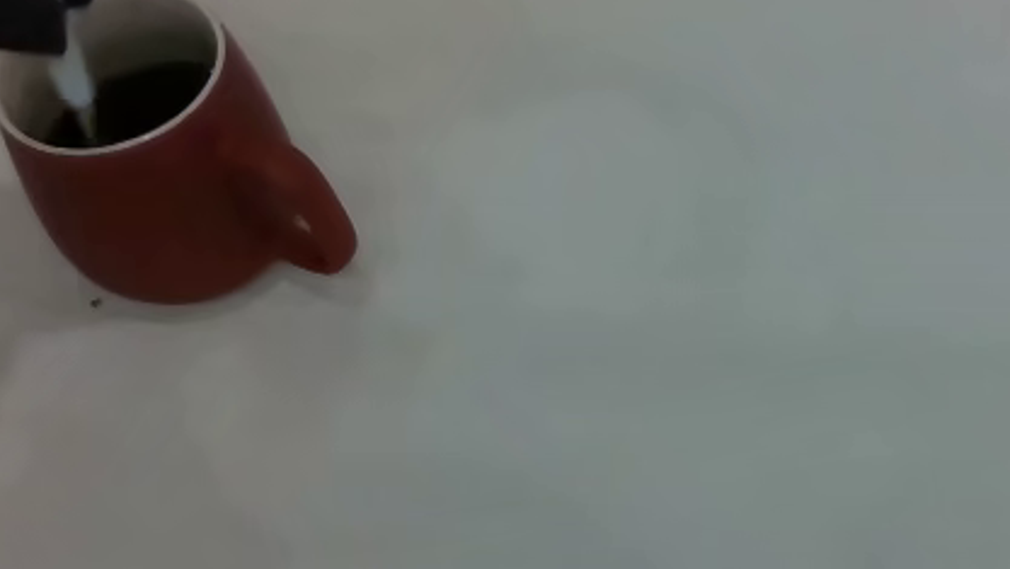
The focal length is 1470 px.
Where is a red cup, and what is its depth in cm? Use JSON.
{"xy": [146, 168], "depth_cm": 50.9}
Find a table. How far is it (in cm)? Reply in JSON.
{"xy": [863, 352], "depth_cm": 56.5}
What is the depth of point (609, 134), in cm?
61.8
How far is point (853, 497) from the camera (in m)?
0.535
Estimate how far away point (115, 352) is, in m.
0.566
